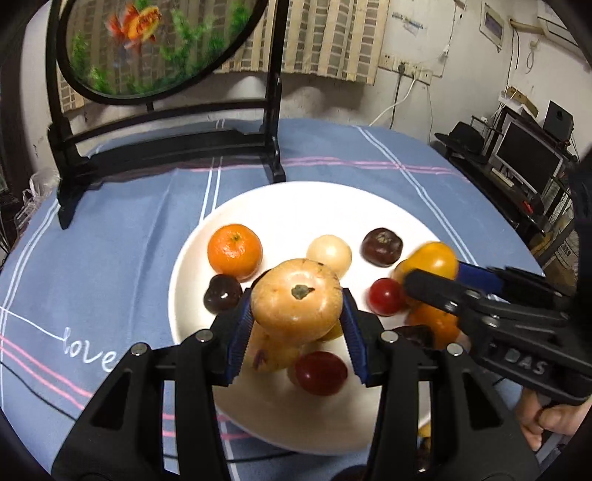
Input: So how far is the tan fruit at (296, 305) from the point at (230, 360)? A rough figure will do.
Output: Approx. 4 centimetres
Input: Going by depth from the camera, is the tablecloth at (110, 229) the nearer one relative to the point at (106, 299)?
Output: Nope
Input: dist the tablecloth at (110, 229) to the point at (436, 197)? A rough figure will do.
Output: Approx. 47 centimetres
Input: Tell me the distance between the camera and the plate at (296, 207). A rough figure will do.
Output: Approx. 25 centimetres
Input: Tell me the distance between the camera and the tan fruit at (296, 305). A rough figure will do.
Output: Approx. 10 centimetres
